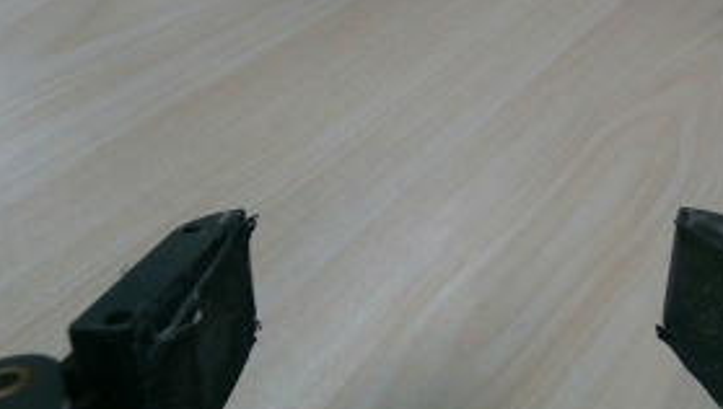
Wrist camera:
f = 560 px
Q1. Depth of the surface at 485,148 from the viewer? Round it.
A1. 18 centimetres

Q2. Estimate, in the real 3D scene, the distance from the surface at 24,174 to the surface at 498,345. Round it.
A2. 14 centimetres

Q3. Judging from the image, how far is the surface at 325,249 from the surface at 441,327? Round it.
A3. 4 centimetres

